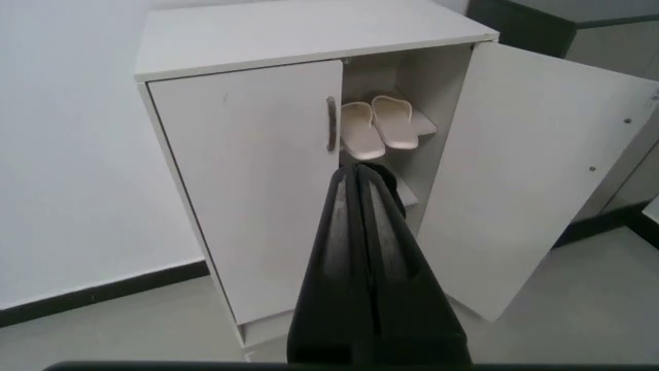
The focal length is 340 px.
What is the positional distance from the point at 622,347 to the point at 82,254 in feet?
5.187

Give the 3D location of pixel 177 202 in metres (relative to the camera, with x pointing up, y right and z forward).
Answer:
(-0.033, -0.390, 0.873)

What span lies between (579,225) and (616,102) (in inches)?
36.63

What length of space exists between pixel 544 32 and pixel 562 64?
0.201 meters

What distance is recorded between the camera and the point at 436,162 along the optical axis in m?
0.730

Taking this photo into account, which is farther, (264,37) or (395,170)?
(395,170)

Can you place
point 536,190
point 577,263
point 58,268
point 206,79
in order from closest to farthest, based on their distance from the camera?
point 206,79, point 536,190, point 58,268, point 577,263

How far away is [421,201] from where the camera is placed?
82.4 centimetres

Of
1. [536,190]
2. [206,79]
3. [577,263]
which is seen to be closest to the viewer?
[206,79]

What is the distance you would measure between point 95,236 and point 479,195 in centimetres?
94.4

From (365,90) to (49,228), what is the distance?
848mm

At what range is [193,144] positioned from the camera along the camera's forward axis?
0.464 meters

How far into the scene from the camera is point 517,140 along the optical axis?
1.902ft

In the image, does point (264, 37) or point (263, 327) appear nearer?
point (264, 37)

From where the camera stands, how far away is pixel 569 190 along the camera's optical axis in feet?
1.880

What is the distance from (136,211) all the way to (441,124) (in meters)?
0.770

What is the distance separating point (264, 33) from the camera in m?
0.473

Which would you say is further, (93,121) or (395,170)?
(395,170)

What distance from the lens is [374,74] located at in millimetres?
826

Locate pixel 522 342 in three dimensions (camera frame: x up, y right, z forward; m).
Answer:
(-0.453, 0.580, 0.982)

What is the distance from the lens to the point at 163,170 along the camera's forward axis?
79.9 cm

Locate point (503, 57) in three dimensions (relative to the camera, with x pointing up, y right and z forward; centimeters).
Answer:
(20.7, 27.5, 51.8)

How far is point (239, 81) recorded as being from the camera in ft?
1.412
